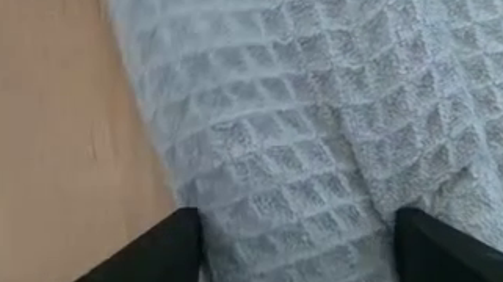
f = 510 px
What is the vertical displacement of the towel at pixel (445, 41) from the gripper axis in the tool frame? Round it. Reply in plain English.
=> Moving 4 cm up aligns it.
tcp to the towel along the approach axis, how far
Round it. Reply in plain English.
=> Something like 2 cm.
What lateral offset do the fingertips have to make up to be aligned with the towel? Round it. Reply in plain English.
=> My estimate is 3 cm right.
